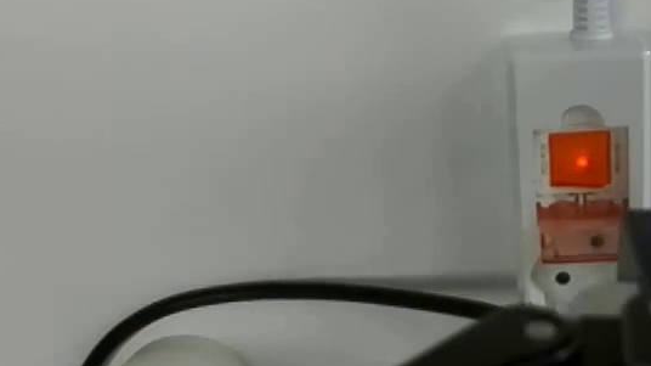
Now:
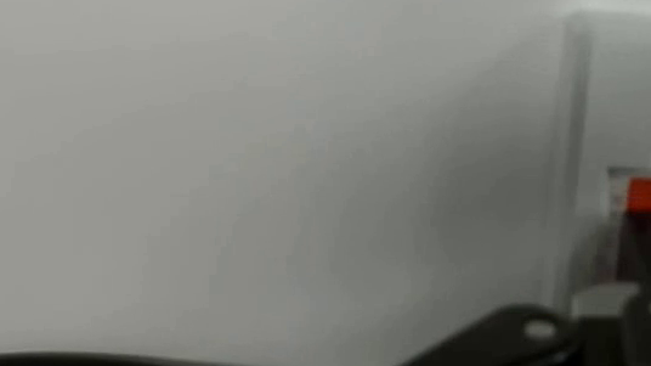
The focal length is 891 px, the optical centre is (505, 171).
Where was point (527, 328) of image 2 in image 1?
on the gripper
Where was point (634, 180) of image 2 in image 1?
[550, 135]
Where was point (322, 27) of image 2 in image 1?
[360, 68]
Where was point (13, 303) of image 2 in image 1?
[197, 257]
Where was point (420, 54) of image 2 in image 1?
[420, 76]
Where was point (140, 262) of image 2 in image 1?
[270, 222]
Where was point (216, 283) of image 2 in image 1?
[317, 228]
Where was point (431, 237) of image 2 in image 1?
[442, 183]
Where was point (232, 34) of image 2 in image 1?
[307, 80]
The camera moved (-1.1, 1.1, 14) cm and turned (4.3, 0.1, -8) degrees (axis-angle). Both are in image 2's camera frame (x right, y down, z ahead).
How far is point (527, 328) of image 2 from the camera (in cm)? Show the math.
Match in image 1: it moves with the camera, so can't triangulate
Estimated depth ≈ 11.9 cm
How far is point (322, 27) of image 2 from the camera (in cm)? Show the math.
Match in image 1: (360, 68)
Lens distortion: small
Without the rotation = (360, 68) rotated by (-4.3, -0.1, 8) degrees = (370, 116)
Disparity in y = 116 - 27 = 89 px
Pixels from centre = 116 - 171 = -55 px
Depth = (focal length × move down - pixels from centre × move ahead) / disparity = (891 × 1.1 - (-55) × 14) / 89 = (980.1 - (-770)) / 89 = 1750.1 / 89 = 19.7 cm
